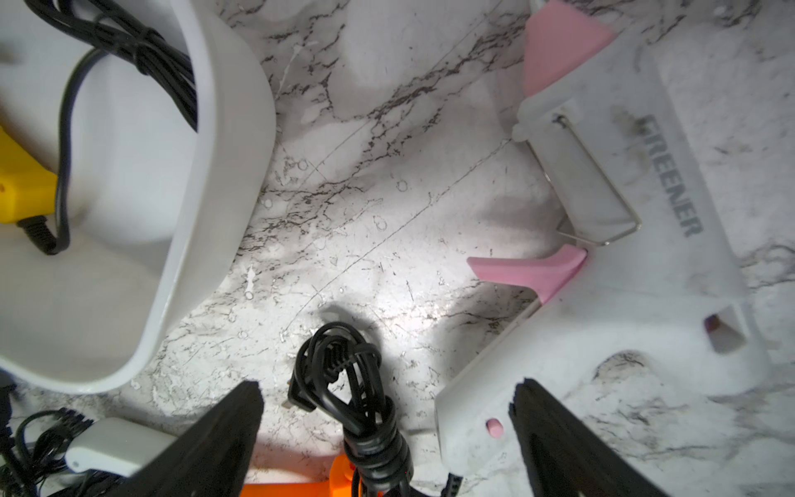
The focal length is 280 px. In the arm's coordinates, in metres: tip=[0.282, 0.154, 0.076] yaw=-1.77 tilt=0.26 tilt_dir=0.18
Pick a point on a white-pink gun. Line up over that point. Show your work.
White-pink gun: pixel (624, 258)
Going straight down, the gripper lands at: (400, 307)
Gap right in the image ~ 0.088 m
Gap up in the image ~ 0.041 m
Image right, in the arm's axes = (cos(yaw), sin(yaw)) = (cos(-1.77), sin(-1.77)) = (-0.198, -0.980)
Image up, in the arm's axes = (-sin(yaw), cos(yaw)) = (0.980, -0.198)
Move = gap right * image right + gap up * image up = 0.088 * (-0.198, -0.980) + 0.041 * (0.980, -0.198) = (0.023, -0.094) m
Goal = tip + move = (0.282, 0.154) + (0.023, -0.094) = (0.305, 0.060) m
Length of the move = sqrt(0.023**2 + (-0.094)**2) = 0.097 m
Lined up before the move (within 0.02 m)? 0.097 >= 0.02, so no
